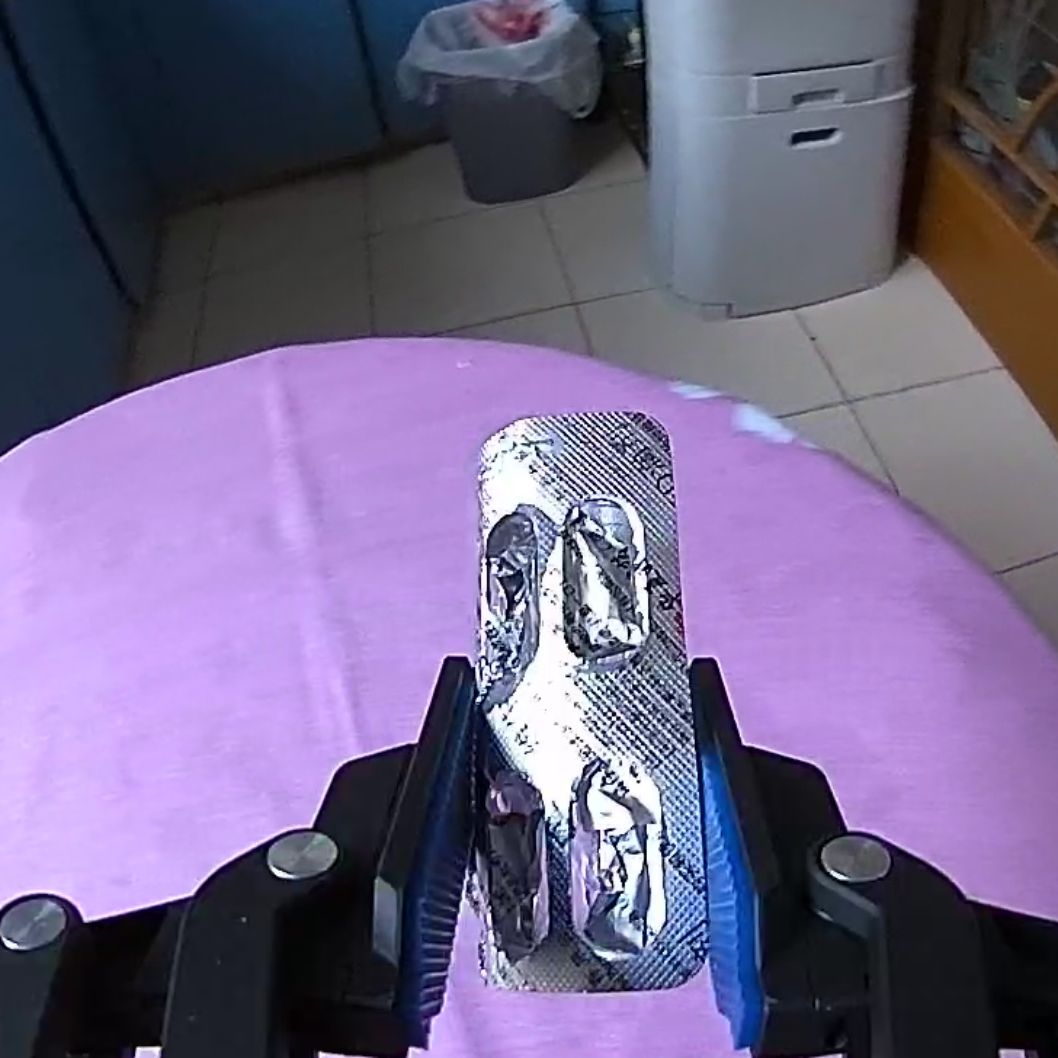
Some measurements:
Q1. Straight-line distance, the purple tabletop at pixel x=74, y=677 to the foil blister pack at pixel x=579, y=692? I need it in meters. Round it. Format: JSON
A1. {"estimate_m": 0.24}

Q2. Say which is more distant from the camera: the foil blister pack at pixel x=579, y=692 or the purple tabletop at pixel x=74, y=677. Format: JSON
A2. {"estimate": "purple tabletop"}

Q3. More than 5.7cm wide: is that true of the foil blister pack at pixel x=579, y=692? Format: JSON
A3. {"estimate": false}

